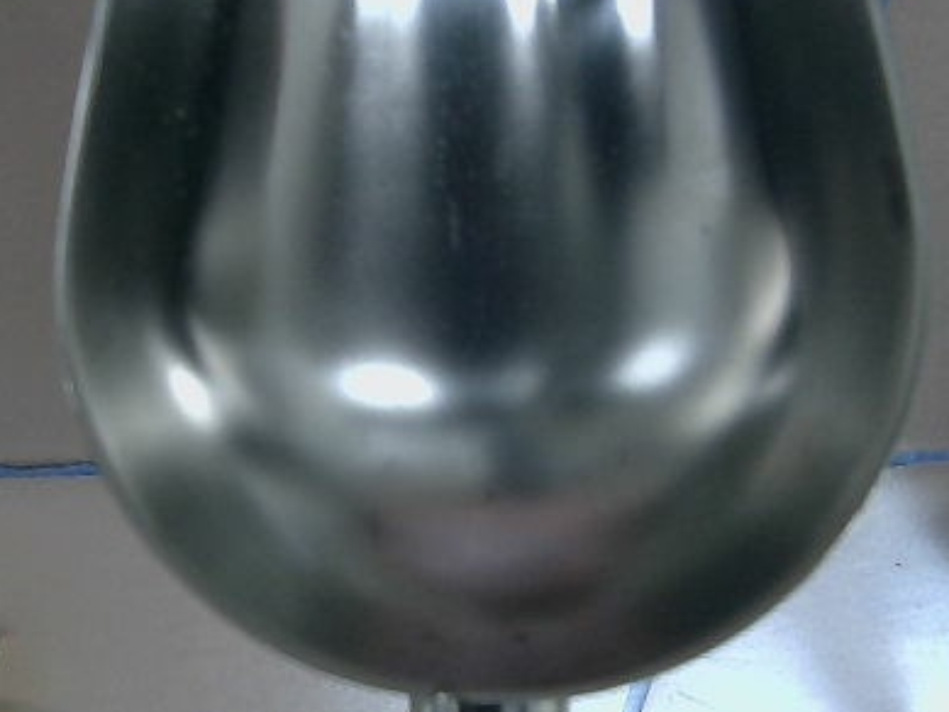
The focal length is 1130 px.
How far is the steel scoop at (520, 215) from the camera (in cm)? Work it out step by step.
Actual size ≈ 9.9 cm
Endpoints: (64, 215), (911, 215)
Size in the image = 911 - 64 = 847 px
Depth = focal length * actual size / size in the image = 1130 * 9.9 / 847 = 13.2 cm
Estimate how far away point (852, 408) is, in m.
0.128
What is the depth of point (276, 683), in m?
0.592
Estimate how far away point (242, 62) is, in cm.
13.4
